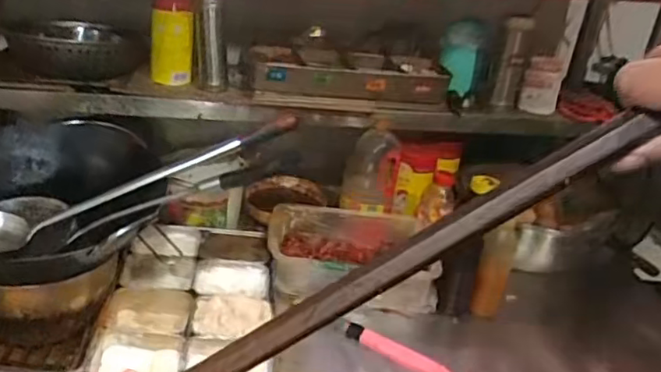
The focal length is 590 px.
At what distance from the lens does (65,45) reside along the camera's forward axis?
1.074 m

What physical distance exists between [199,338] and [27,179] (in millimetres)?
429

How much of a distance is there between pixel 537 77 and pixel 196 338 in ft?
3.247

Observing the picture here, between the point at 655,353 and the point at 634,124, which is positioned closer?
the point at 634,124

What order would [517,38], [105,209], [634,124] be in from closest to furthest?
[634,124]
[105,209]
[517,38]

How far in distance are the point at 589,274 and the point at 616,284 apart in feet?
0.214

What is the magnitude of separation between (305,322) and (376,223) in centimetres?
95.8

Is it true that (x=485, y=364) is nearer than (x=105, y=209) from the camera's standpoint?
No

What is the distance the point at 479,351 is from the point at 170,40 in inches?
34.48

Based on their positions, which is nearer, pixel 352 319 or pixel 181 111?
pixel 352 319

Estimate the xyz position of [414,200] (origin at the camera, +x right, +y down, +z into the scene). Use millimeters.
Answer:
(183, 31, 1432)

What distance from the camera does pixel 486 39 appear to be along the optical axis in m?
1.440

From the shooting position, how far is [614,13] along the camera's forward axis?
168.4cm

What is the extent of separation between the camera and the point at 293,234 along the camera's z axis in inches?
50.29

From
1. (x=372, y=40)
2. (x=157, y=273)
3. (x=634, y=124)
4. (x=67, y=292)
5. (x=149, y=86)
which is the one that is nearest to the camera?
(x=634, y=124)

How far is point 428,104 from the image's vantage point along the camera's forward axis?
1371mm

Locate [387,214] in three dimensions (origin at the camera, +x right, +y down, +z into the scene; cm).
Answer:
(11.4, 6.2, 133.5)

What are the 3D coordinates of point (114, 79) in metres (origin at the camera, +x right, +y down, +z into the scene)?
(-0.467, -0.230, 1.219)

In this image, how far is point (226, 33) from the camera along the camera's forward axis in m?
1.428

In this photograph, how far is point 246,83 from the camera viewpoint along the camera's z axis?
4.263 feet

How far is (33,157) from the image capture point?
3.296 feet

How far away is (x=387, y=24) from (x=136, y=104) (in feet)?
2.076

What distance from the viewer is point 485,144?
4.814ft
